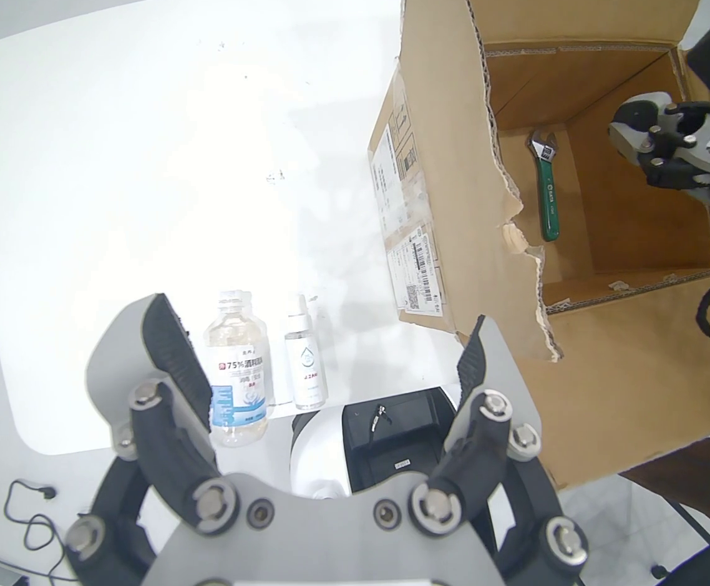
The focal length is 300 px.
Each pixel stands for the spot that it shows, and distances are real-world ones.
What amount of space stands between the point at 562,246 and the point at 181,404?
0.508 m

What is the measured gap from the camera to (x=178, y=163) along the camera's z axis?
1.218 ft

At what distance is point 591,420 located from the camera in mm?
206

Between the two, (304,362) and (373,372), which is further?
(373,372)

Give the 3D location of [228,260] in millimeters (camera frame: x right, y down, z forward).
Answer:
(-167, -43, 379)

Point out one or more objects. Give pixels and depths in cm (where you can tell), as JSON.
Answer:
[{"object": "box", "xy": [438, 127], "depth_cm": 18.2}, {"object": "green wrench", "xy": [544, 186], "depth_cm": 43.2}, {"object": "clear bottle", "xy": [237, 371]}, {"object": "spray bottle", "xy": [306, 358], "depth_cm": 35.4}]

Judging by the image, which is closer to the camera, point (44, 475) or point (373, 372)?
point (373, 372)

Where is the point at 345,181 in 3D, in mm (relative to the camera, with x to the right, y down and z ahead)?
(-13, -150, 405)

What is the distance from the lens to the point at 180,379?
0.297 ft

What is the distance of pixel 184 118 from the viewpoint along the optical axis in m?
0.373

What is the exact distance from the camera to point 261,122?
1.277 ft

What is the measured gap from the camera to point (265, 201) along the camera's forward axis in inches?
15.29

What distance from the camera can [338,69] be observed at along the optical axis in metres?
0.406

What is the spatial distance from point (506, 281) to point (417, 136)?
0.131 metres

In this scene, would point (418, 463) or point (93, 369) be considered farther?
point (418, 463)

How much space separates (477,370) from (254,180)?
376 mm

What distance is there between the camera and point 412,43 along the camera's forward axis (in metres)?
0.190

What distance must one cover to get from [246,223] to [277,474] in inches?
35.25
